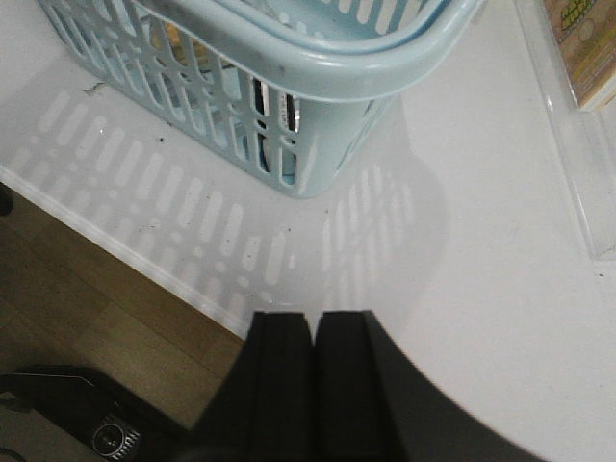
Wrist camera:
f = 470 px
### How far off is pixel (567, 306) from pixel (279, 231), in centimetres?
roughly 22.1 cm

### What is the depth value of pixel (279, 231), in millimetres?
Looks like 359 mm.

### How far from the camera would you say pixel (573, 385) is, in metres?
It's 0.331 m away.

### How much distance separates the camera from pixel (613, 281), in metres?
Somewhere near 0.366 m.

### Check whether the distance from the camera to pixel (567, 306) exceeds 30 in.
no

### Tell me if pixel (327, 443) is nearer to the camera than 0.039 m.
no

